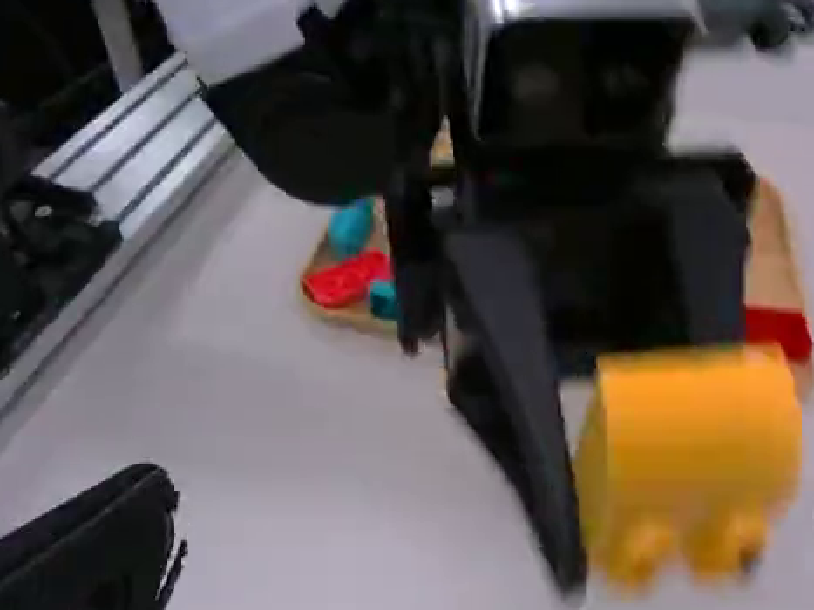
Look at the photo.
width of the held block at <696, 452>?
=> Maybe 4.1 centimetres.
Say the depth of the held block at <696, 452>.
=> Somewhere near 10.6 centimetres.
